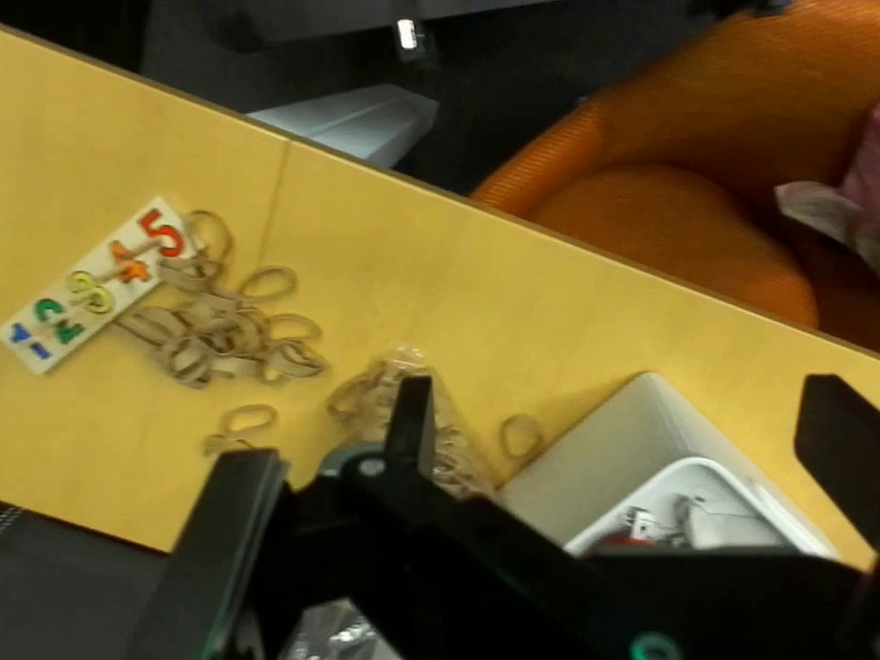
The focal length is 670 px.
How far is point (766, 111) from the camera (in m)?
0.55
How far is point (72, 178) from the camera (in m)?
0.55
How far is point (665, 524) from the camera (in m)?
0.50
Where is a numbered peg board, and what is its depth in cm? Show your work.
Pixel: (111, 278)
Endpoints: (76, 263), (118, 314)
Size in the image = √((118 - 76)² + (314 - 263)²) = 66 px
Real size ≈ 5.4 cm
Depth = focal length × real size / size in the image = 670 × 5.4 / 66 = 54.8 cm
